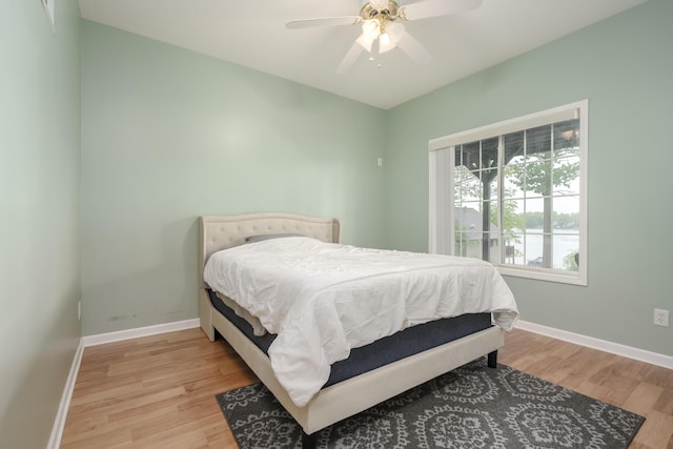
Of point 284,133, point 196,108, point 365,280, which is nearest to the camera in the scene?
point 365,280

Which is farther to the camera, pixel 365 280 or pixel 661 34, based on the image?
pixel 661 34

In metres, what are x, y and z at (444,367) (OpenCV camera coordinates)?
(0.63, 0.84, 1.80)

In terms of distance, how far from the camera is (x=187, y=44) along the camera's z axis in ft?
9.60

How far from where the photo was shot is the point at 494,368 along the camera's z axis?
2.17 meters

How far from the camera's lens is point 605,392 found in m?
1.87

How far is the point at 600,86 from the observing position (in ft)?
8.36

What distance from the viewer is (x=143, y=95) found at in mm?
2785

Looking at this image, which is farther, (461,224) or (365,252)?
(461,224)

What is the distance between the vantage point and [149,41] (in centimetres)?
282

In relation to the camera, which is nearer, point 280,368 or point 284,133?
point 280,368

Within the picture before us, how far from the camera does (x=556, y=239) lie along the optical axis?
115 inches

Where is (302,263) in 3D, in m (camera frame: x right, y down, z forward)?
(-0.22, 0.25, 2.00)

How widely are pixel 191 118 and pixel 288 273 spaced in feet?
7.28

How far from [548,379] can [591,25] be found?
2846mm

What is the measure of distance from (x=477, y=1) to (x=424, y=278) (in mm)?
1593

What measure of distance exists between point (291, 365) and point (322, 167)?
2986mm

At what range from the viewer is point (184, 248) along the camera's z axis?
9.75 ft

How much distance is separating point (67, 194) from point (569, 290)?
391 centimetres

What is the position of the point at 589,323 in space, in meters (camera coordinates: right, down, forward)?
(2.15, 0.84, 2.61)

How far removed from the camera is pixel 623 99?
8.00 ft

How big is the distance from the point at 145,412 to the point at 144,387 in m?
0.30

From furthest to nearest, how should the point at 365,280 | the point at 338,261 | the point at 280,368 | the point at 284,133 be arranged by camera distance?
the point at 284,133 → the point at 338,261 → the point at 365,280 → the point at 280,368
